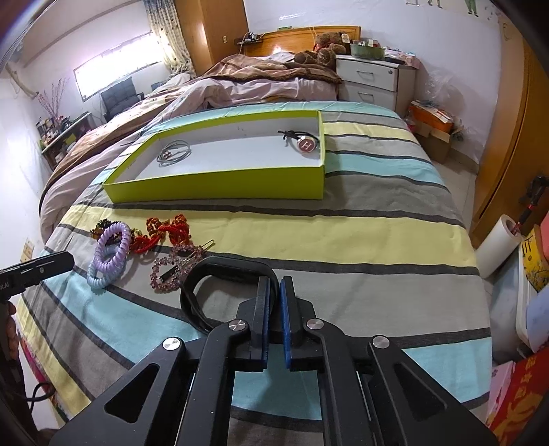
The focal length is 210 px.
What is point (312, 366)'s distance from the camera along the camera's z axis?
6.2 centimetres

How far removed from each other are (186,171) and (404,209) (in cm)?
24.7

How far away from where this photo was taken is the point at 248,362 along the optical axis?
0.199ft

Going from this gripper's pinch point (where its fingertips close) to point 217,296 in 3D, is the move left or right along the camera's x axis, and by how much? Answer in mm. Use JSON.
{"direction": "left", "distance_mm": 39}

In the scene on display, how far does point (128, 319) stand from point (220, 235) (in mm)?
106

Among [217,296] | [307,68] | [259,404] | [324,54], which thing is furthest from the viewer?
[307,68]

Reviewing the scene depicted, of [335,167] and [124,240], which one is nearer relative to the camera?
[124,240]

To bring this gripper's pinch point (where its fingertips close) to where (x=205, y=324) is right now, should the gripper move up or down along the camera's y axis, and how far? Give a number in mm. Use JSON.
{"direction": "down", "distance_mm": 19}

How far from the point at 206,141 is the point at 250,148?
0.091 m

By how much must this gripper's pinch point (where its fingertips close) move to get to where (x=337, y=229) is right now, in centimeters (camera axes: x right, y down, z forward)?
(4.9, -3.7, 2.9)

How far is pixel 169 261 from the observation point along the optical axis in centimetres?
14.4

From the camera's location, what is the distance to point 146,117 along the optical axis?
2.477ft

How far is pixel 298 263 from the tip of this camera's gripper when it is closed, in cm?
2.7

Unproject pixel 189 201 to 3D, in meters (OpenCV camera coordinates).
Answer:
(-0.086, -0.030, 0.206)

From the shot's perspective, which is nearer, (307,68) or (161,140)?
(161,140)

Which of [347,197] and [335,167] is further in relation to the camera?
[335,167]

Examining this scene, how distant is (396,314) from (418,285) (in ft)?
0.092

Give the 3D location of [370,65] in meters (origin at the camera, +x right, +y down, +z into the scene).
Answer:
(0.528, -0.890, 0.785)

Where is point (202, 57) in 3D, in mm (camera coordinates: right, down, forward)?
(-841, -2063, 1782)

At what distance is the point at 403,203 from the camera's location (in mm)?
163

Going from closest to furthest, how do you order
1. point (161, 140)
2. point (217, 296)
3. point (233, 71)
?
1. point (217, 296)
2. point (161, 140)
3. point (233, 71)

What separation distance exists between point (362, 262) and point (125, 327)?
18.4cm

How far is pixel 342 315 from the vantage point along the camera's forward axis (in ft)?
0.380

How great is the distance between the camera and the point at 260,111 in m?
0.364

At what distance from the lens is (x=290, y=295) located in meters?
0.096

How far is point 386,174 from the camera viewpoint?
7.49 inches

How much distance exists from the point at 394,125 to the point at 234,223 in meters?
0.306
